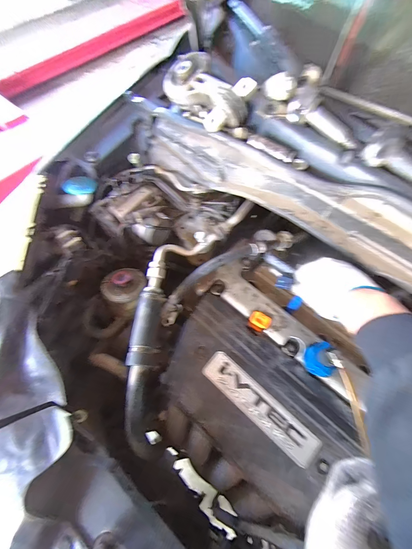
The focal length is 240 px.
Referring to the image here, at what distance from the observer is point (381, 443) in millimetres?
207

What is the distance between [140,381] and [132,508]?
0.153 meters

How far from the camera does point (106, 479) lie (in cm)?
32.2

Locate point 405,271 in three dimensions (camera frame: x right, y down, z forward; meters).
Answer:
(0.314, -0.004, 0.369)

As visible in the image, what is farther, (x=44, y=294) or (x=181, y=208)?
(x=181, y=208)

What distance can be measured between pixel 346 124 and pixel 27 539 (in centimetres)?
68.7

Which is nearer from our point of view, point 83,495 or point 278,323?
point 83,495

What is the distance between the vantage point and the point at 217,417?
417 mm

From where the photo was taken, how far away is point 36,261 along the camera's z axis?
0.434m

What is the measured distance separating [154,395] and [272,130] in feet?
2.000

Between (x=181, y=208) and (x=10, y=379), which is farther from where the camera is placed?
(x=181, y=208)

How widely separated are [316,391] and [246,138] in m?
0.463

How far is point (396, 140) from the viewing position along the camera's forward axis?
30.8cm

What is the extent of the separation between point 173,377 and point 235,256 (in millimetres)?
267

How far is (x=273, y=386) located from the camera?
428 mm

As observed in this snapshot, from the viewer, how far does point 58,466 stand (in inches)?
12.83

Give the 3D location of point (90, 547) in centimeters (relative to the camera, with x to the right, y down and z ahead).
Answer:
(-14.0, 33.3, 28.7)

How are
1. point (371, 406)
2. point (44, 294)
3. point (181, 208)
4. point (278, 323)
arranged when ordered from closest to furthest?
point (371, 406) < point (44, 294) < point (278, 323) < point (181, 208)

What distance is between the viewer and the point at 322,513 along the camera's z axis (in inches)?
9.18

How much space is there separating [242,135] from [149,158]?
0.246 metres

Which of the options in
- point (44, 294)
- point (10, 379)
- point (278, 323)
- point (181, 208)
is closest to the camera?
point (10, 379)

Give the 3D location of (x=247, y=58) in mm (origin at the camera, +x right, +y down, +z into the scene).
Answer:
(88, -454, 494)

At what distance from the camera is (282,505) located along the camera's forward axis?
0.366 meters
